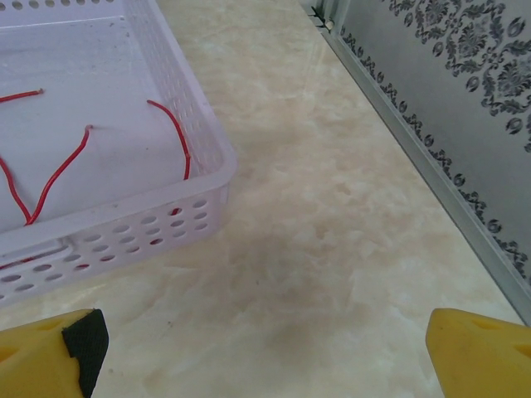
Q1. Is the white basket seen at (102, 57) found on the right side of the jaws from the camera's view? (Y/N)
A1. N

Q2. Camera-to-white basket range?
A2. 13 inches

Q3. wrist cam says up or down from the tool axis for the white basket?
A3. Up

